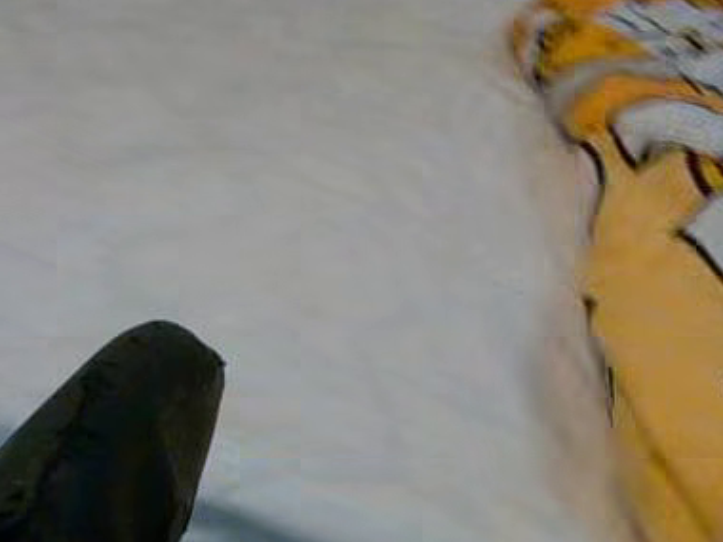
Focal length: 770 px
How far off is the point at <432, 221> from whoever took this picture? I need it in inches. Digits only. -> 21
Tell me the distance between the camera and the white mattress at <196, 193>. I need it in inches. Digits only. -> 23
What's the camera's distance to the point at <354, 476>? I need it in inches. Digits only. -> 14
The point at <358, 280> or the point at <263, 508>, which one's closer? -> point at <263, 508>
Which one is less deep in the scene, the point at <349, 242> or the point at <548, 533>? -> point at <548, 533>
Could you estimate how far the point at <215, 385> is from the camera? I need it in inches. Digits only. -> 4
